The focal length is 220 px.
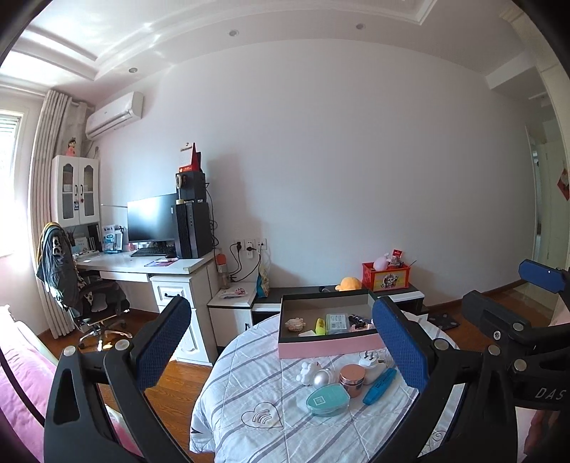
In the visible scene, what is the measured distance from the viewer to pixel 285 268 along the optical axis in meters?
1.684

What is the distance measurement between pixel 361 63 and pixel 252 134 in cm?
122.2

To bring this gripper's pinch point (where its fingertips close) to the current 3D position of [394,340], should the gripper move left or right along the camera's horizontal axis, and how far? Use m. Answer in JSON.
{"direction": "right", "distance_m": 0.051}

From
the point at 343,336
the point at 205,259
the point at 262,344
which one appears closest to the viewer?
the point at 343,336

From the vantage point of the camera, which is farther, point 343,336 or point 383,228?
point 383,228

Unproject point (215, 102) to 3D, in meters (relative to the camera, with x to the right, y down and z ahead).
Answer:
(-0.553, -1.127, 1.576)

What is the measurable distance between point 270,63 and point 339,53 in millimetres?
643

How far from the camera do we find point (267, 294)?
1.550 meters

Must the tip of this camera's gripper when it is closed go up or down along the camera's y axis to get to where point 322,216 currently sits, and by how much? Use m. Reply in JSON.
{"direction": "up", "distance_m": 0.166}

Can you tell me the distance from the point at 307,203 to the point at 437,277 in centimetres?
137.1

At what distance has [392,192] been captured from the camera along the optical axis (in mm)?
1550

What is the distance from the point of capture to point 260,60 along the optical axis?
149.8 cm

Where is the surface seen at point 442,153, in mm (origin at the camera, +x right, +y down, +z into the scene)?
(1450, -719, 1463)

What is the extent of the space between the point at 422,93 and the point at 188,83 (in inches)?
86.68

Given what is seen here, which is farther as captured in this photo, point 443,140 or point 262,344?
point 443,140

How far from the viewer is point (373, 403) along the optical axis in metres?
0.268

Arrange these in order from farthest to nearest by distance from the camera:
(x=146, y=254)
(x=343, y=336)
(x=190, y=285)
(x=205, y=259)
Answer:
(x=146, y=254)
(x=205, y=259)
(x=190, y=285)
(x=343, y=336)

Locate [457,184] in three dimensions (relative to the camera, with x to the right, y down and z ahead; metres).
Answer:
(1.613, -0.452, 1.477)

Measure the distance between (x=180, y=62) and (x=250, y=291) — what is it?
89.80 inches

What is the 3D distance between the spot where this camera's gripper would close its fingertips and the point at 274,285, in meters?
1.619

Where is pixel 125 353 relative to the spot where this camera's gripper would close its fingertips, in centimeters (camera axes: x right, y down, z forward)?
(-5.6, 0.9, -7.4)

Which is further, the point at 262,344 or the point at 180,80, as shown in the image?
the point at 180,80

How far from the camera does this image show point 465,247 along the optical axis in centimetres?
152.8

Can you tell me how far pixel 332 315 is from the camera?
0.552 m

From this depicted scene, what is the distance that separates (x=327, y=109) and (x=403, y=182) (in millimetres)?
844

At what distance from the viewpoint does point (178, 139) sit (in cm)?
163.6

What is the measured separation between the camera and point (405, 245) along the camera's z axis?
5.206 feet
